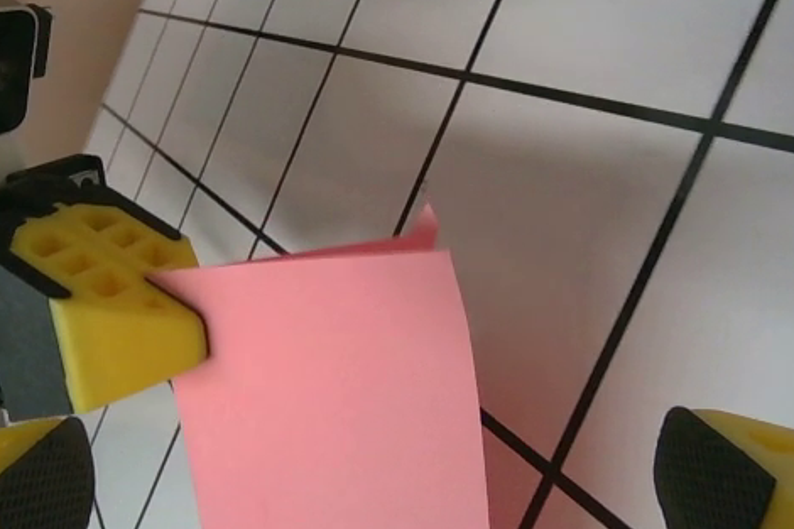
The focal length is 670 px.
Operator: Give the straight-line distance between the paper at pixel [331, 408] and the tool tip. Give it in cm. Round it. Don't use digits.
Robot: seven centimetres
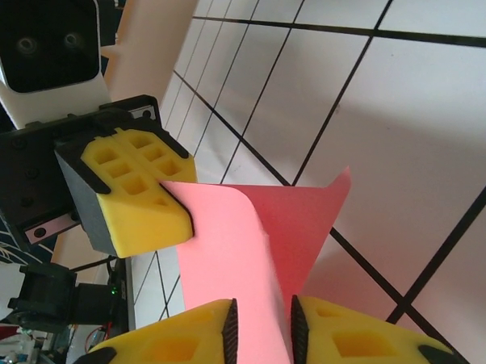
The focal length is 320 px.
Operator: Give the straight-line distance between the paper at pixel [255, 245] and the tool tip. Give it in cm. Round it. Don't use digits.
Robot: three centimetres
